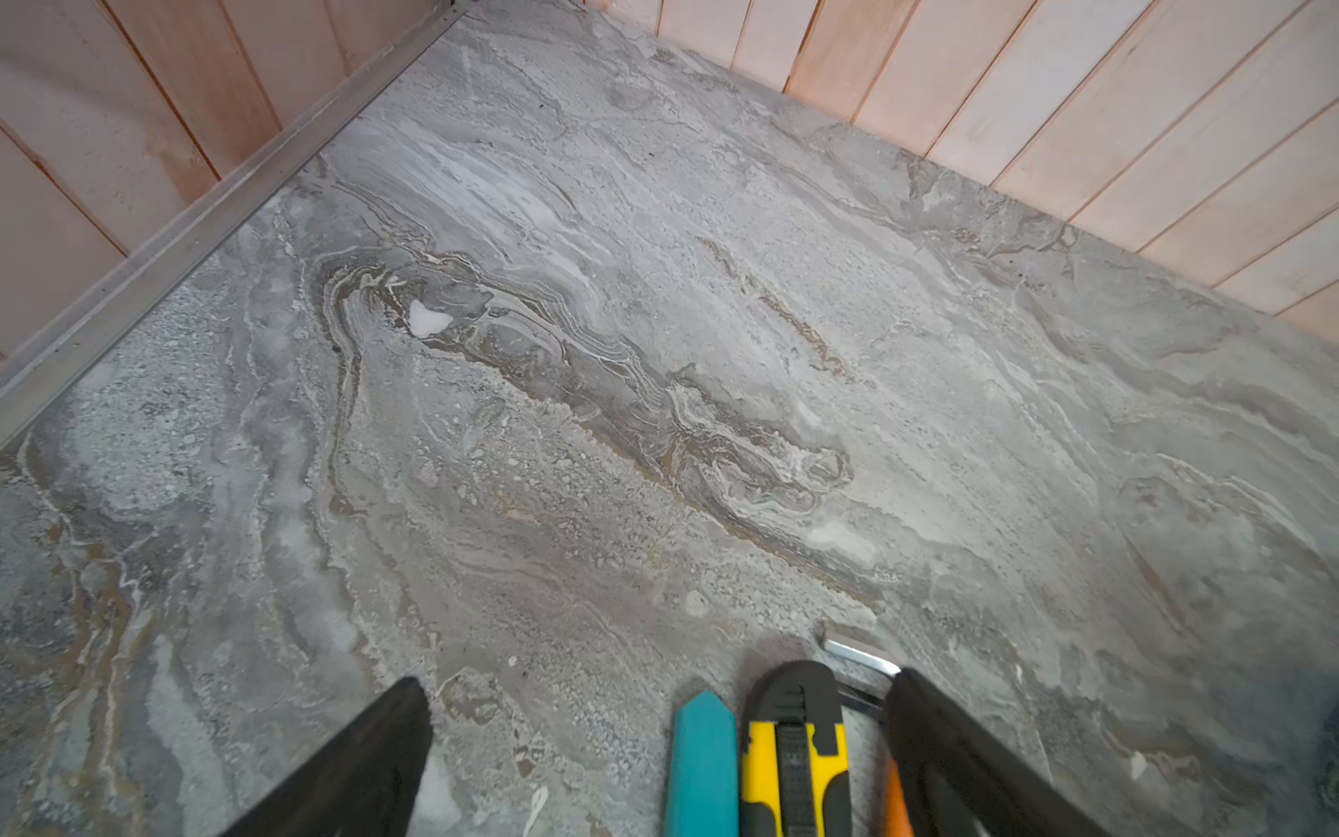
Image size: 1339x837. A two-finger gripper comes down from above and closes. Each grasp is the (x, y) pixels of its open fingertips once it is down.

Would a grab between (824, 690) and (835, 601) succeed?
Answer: No

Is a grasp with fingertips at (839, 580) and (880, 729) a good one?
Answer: Yes

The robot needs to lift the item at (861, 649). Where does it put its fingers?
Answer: [[849, 685], [854, 625]]

